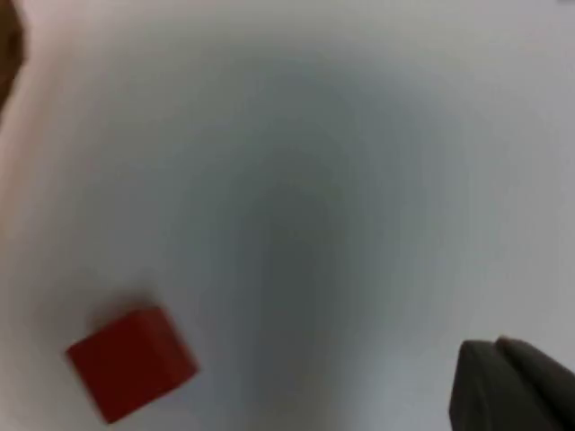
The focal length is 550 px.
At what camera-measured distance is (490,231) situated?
36.4 cm

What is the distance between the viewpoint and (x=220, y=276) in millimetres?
368

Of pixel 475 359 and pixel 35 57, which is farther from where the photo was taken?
pixel 35 57

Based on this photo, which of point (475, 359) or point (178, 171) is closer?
point (475, 359)

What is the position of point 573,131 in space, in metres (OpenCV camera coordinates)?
(0.195, -0.068, 0.376)

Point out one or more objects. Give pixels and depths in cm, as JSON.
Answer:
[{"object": "red cube", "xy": [130, 362], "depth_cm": 31.0}]

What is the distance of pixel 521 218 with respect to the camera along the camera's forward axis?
365 mm

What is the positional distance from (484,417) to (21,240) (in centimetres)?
35.4

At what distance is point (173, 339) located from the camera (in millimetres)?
346

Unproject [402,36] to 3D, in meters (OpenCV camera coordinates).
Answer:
(0.083, -0.139, 0.392)

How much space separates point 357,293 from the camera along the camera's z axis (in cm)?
36.1

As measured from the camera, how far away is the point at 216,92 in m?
0.39

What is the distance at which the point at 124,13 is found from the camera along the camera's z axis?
39.8 centimetres

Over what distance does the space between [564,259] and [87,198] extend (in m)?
0.32

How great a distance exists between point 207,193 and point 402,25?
0.18 m

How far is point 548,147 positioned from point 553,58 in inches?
2.62

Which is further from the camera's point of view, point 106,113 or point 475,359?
point 106,113

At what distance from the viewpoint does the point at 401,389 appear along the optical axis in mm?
350
